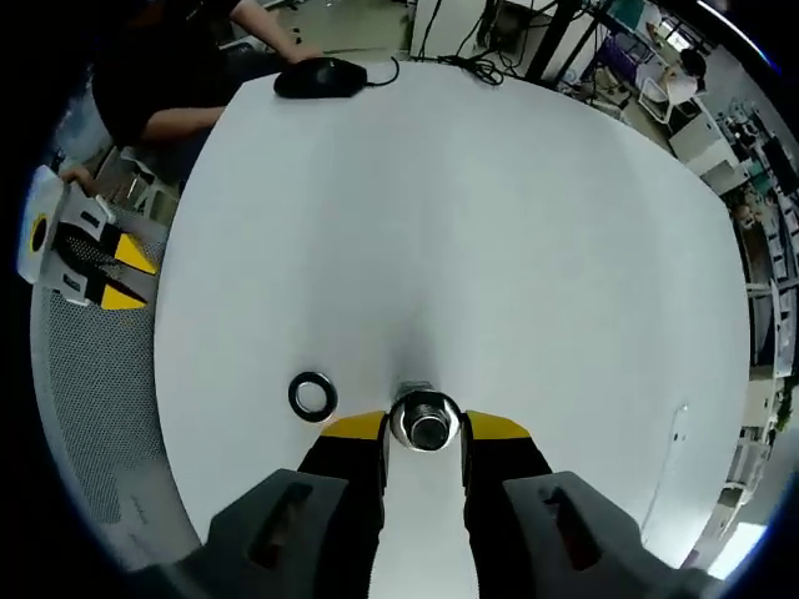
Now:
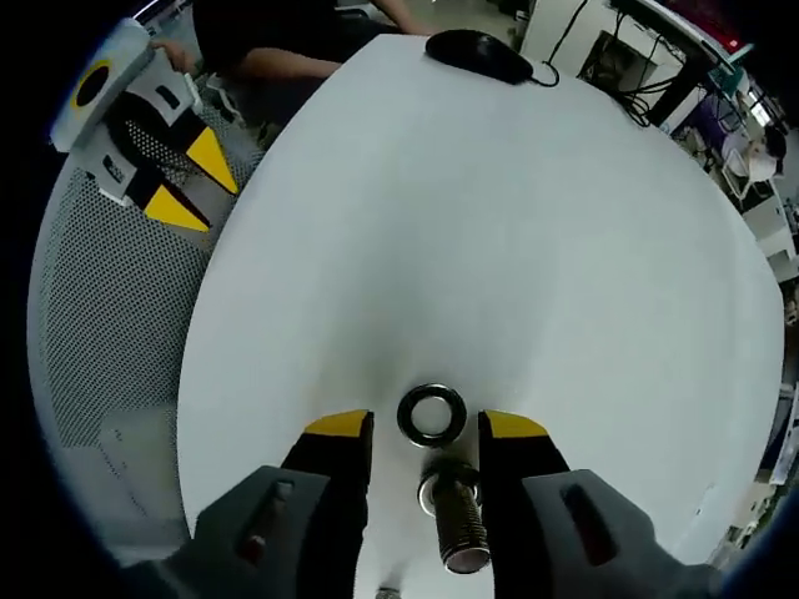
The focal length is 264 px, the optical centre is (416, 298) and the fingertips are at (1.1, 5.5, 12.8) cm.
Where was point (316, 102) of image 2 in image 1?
[200, 172]
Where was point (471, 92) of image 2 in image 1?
[321, 117]
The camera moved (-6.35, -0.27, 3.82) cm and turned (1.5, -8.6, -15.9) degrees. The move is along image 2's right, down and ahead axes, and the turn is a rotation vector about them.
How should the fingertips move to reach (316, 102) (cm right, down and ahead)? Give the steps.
In image 1: (200, 172)
Lens distortion: too large to triangulate
Depth ≈ 17.9 cm
Right of the camera ≈ -9.1 cm
Down from the camera ≈ -17.8 cm
From the fingertips = (right, down, depth) - fingertips = (-9.1, -17.8, 17.9) - (1.1, 5.5, 12.8) = (-10.2, -23.3, 5.1) cm
Would closing now pinch that exact spot? no
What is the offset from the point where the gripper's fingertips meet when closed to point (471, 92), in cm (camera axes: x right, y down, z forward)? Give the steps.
In image 1: (321, 117)
Lens distortion: too large to triangulate
Depth ≈ 17.7 cm
Right of the camera ≈ 4.9 cm
Down from the camera ≈ -18.1 cm
From the fingertips = (right, down, depth) - fingertips = (4.9, -18.1, 17.7) - (1.1, 5.5, 12.8) = (3.8, -23.6, 4.9) cm
Would closing now pinch that exact spot? no
